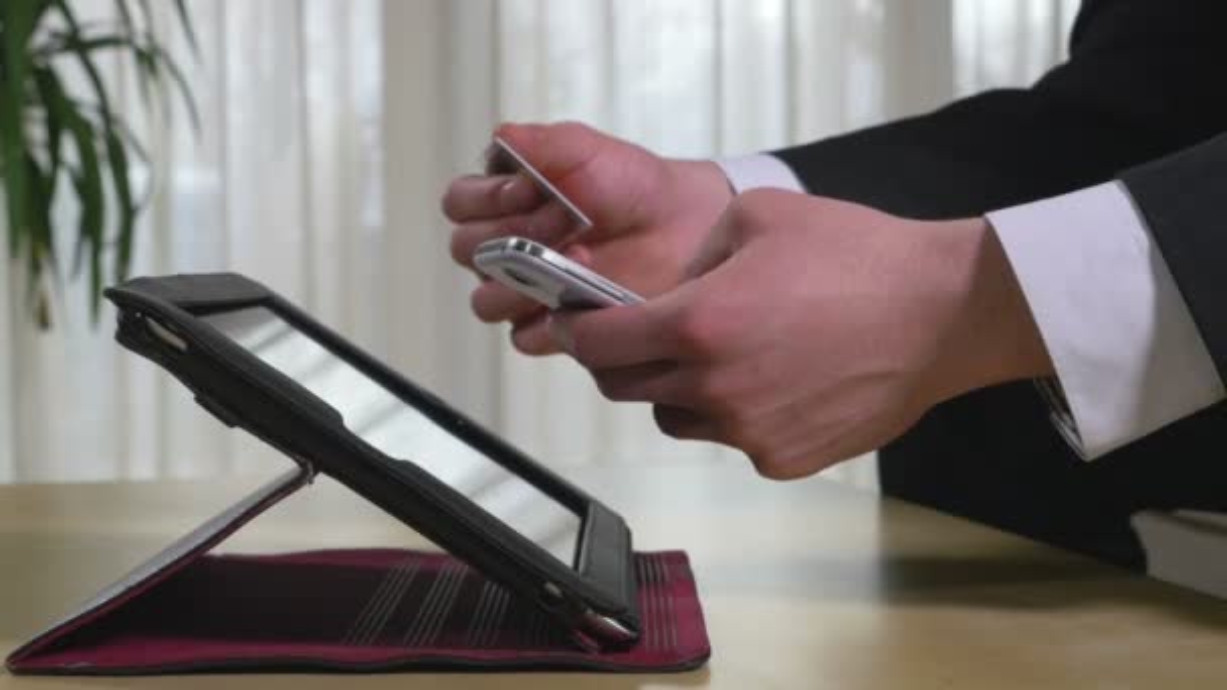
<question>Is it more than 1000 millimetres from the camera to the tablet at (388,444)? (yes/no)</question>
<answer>no</answer>
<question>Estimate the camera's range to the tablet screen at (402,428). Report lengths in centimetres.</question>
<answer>approx. 78.2 centimetres</answer>
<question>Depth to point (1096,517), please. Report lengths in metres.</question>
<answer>approx. 0.864 metres</answer>
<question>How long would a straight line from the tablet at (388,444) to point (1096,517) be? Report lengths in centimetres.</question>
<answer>approx. 28.8 centimetres</answer>
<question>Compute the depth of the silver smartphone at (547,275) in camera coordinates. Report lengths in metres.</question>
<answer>approx. 0.730 metres</answer>
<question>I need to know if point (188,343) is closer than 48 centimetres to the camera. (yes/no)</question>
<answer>no</answer>
